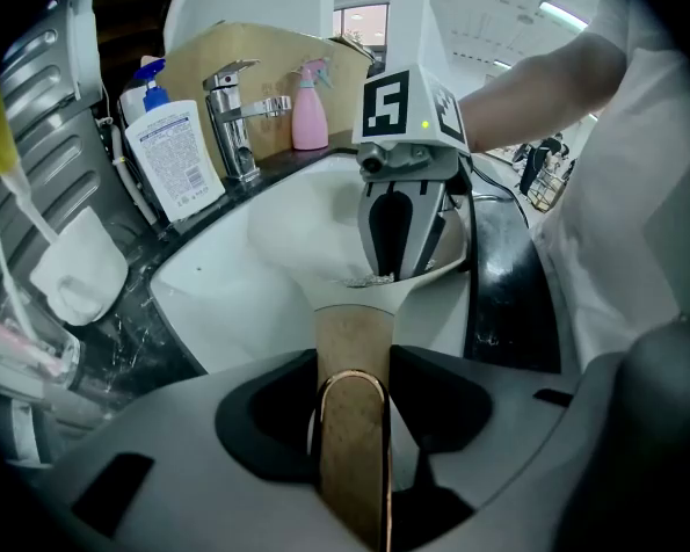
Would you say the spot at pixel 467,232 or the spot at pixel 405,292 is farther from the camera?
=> The spot at pixel 467,232.
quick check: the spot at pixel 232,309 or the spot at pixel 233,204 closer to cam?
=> The spot at pixel 232,309.
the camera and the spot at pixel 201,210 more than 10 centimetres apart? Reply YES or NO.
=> YES.
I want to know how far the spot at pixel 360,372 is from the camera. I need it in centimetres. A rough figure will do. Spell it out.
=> Eight centimetres.
